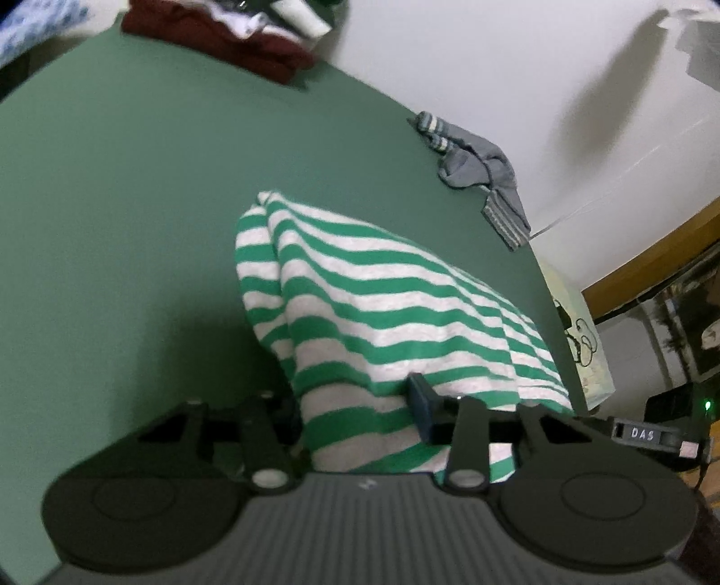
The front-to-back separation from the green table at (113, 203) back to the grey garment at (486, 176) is 38.2 centimetres.
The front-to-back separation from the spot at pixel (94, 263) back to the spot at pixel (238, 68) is 17.8 centimetres.
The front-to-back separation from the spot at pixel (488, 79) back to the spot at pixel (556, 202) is 29.8 centimetres.
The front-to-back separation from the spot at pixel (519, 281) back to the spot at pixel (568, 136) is 18.1 centimetres.
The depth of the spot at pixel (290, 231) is 17.2 centimetres.
